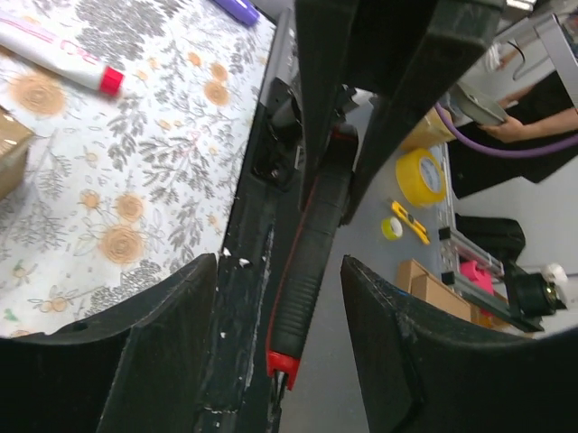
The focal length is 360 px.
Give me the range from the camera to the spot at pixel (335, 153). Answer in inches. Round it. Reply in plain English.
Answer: About 7 inches from the camera.
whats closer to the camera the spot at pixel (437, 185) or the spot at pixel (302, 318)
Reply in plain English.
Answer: Looks like the spot at pixel (302, 318).
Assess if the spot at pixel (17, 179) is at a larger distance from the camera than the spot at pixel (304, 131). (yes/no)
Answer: yes
